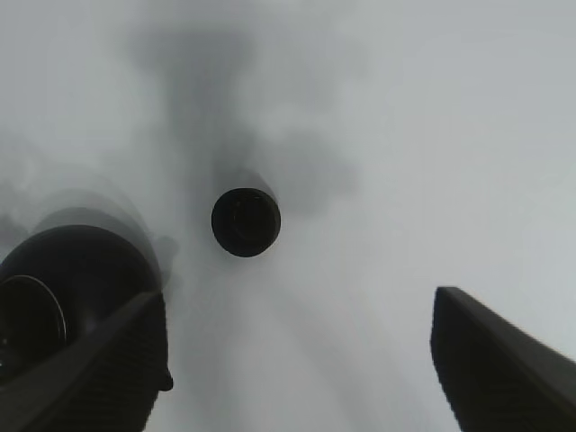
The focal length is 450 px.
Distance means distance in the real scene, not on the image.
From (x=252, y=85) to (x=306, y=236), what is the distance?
11.9 centimetres

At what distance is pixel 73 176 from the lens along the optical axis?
0.370m

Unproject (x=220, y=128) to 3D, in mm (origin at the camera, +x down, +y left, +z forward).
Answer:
(-55, 52, 345)

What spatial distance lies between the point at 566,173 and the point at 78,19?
14.43 inches

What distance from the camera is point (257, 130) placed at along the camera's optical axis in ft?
1.106

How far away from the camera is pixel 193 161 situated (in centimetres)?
35.3

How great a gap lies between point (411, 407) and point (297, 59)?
267 mm

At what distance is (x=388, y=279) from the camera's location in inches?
12.62

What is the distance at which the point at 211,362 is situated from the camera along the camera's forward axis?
1.190 ft

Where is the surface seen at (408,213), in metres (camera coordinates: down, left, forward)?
(0.009, -0.083, 0.313)

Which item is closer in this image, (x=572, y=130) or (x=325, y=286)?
(x=572, y=130)

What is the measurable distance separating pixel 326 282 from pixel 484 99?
0.165 metres

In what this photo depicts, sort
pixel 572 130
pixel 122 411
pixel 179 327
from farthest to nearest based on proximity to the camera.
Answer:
pixel 572 130 → pixel 179 327 → pixel 122 411

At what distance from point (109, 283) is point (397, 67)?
235 mm

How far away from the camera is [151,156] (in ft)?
1.176

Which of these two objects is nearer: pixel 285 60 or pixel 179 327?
pixel 179 327

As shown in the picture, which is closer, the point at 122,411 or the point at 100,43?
the point at 122,411

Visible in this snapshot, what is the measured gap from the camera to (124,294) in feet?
0.948

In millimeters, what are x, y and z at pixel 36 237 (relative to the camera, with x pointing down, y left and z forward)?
(25, 172, 311)

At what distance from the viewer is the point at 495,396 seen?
0.070m

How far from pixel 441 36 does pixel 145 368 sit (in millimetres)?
286

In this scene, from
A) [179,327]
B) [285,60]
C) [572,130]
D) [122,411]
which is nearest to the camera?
[122,411]

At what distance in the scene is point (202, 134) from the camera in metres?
0.349
